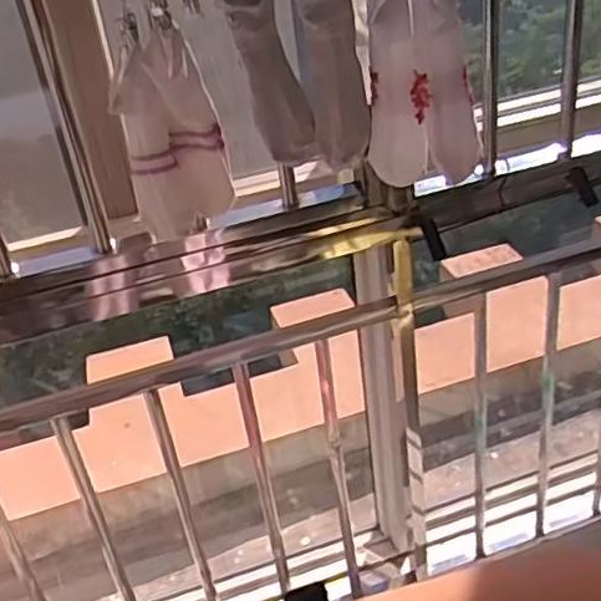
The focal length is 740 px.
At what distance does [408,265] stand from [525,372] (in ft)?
3.16

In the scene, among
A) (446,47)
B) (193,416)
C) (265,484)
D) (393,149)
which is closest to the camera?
(446,47)

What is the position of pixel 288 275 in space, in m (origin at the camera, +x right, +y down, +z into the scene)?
(-0.039, -0.080, 2.300)

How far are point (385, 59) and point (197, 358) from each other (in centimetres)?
145.6

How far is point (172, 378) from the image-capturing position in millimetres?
2178

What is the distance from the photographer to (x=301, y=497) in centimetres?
189.4

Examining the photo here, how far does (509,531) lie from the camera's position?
5.013 ft

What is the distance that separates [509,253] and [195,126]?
1790 millimetres

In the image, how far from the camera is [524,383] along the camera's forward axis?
192.1cm

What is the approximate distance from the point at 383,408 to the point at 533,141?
1.823 feet

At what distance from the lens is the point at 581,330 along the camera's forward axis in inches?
69.18

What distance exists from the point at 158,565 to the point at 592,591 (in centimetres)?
163.5

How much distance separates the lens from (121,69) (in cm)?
79.4

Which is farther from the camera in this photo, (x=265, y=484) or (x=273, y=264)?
(x=273, y=264)

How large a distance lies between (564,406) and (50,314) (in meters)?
1.59

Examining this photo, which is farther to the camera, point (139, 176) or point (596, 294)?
point (596, 294)

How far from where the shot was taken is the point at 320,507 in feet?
6.14

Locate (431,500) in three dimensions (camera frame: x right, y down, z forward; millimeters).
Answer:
(307, 468, 1785)

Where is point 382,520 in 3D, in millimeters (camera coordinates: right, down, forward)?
(170, 453, 1573)

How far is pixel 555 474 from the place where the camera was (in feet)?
5.09

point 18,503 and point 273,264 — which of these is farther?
point 273,264

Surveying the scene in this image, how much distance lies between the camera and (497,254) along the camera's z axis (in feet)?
8.02

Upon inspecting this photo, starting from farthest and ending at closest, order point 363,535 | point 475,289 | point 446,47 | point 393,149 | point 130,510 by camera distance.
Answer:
point 475,289 > point 130,510 > point 363,535 > point 393,149 > point 446,47
